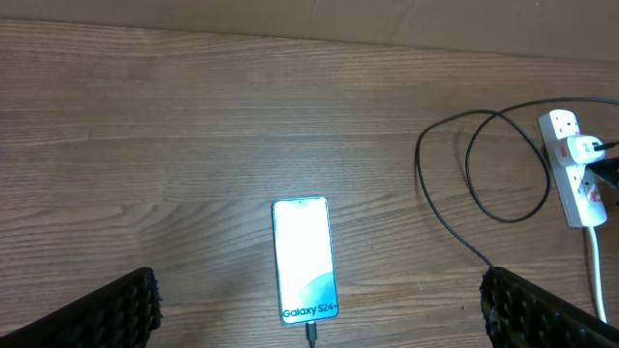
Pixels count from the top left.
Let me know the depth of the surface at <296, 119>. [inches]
18.3 in
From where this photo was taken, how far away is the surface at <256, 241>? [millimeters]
412 mm
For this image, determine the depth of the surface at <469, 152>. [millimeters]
520 mm
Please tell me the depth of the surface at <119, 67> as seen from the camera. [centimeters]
42.3 cm
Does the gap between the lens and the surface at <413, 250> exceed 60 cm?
nope
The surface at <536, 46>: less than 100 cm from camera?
yep
